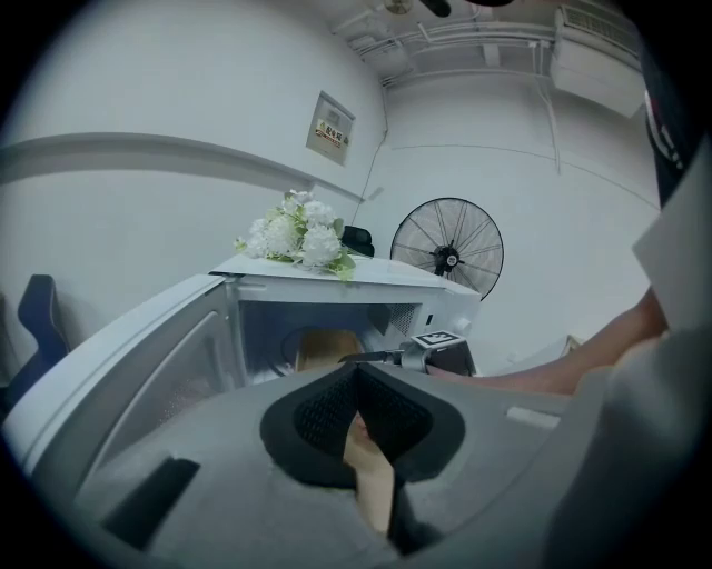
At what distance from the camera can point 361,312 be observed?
19.67 inches

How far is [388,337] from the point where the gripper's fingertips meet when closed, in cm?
28.8

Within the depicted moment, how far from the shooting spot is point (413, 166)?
1482 mm

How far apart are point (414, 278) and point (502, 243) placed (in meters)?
1.07

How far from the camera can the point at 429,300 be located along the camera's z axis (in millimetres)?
291

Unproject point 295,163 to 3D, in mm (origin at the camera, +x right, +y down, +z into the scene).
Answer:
(-439, -840, 1034)

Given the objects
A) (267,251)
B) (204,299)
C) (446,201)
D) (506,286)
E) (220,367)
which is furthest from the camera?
(506,286)

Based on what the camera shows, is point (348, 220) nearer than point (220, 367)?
No

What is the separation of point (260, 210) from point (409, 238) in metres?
1.08

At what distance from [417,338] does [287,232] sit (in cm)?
24.4

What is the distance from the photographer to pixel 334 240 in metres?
0.20

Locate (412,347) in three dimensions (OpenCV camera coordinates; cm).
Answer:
(7.7, 9.3, 21.7)

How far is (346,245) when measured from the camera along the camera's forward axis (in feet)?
5.28

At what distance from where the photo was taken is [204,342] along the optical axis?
109 mm

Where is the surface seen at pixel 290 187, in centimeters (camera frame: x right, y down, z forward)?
(-52.3, -74.6, 120.0)

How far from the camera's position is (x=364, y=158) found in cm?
152.3

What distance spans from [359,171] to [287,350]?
1747 mm

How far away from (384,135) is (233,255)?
2.01m

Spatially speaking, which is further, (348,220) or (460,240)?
(348,220)

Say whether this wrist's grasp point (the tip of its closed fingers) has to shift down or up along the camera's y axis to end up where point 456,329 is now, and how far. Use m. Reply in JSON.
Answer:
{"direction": "down", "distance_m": 0.045}

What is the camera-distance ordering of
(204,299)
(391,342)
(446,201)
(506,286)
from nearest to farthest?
(204,299)
(391,342)
(446,201)
(506,286)

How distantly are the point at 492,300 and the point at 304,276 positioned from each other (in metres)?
1.62

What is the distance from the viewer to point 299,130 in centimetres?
94.6

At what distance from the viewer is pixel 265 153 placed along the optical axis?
2.789ft

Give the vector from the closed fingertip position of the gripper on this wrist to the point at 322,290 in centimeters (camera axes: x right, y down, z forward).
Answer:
(-5.0, -4.0, 9.4)

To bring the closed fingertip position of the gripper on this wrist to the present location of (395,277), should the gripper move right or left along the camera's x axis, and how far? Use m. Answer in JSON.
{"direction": "right", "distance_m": 0.056}
